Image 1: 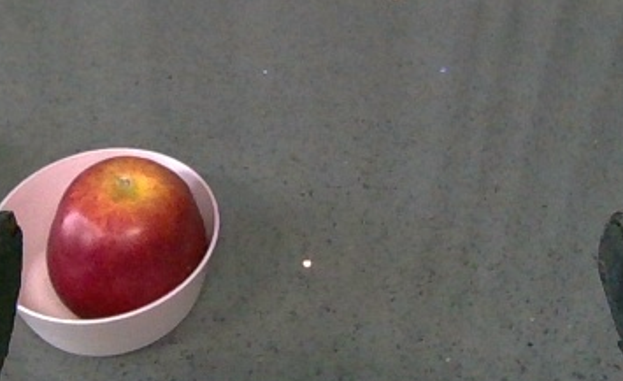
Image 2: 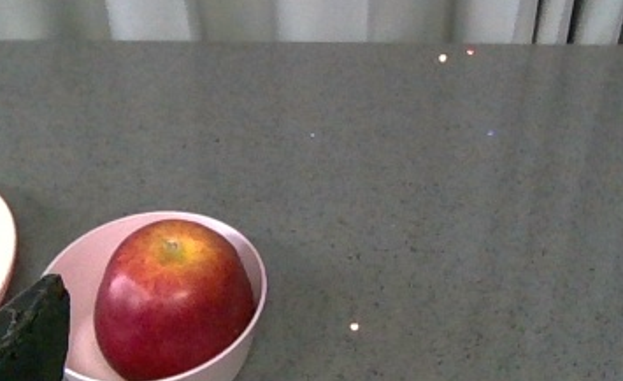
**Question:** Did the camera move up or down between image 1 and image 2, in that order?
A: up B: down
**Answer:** A

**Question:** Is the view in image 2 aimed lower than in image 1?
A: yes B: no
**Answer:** B

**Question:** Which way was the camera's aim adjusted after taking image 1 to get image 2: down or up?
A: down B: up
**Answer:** B

